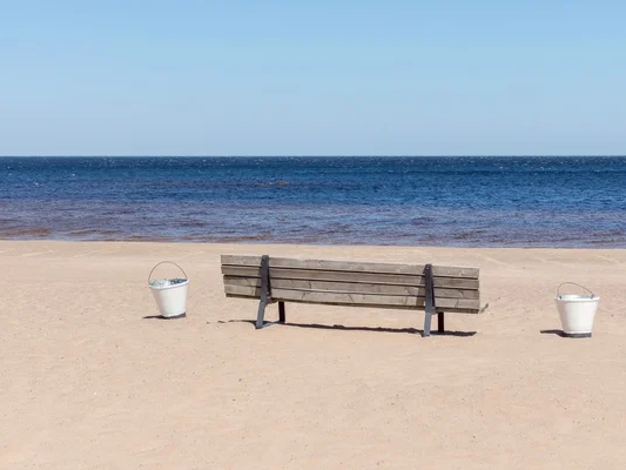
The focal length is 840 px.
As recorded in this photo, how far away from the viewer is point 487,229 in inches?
1095

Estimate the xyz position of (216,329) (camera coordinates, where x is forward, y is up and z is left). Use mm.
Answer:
(9196, -1032, 1051)

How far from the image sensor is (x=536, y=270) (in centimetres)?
1534

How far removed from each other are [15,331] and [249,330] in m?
2.56

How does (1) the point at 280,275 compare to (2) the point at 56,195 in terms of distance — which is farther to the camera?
(2) the point at 56,195

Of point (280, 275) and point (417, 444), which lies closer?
point (417, 444)

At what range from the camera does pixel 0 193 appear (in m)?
53.7

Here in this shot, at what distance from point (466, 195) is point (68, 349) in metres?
44.7

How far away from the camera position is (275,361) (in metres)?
7.74

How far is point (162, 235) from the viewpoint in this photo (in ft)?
86.5

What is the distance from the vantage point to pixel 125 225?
3027cm

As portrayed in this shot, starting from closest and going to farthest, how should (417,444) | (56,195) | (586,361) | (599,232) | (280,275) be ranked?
(417,444)
(586,361)
(280,275)
(599,232)
(56,195)

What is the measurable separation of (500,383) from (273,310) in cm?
439

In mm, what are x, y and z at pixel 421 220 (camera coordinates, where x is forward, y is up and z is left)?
(31919, 556, -4092)

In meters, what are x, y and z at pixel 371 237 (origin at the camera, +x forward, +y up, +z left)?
(25.42, -0.09, -1.77)

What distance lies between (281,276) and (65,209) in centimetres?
3110

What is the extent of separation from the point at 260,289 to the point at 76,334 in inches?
79.4

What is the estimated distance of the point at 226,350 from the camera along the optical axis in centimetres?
815

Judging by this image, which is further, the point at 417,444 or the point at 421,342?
the point at 421,342

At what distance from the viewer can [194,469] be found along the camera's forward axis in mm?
5176

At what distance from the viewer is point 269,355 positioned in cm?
797

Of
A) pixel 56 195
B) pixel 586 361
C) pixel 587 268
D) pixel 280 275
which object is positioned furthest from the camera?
pixel 56 195

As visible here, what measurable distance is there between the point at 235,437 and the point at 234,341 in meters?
2.88
